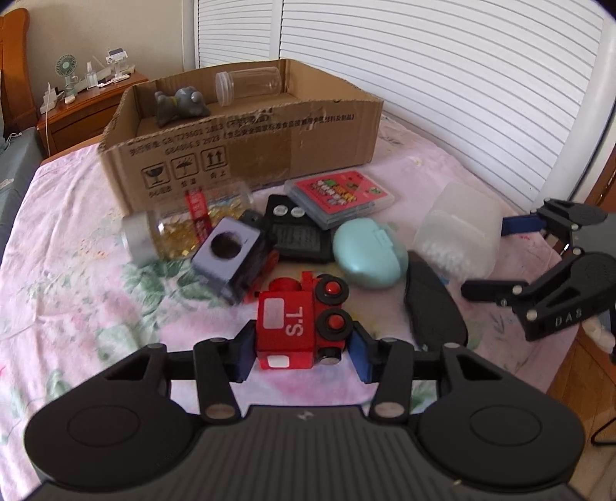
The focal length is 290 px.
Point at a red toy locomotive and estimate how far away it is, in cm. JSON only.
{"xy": [304, 326], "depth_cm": 13.0}
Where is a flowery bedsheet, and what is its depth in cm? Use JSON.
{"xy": [76, 306], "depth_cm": 15.9}
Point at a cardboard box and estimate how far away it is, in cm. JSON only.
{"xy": [322, 124], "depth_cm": 22.8}
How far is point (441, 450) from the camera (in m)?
0.044
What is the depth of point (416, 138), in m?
0.358
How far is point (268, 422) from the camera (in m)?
0.056
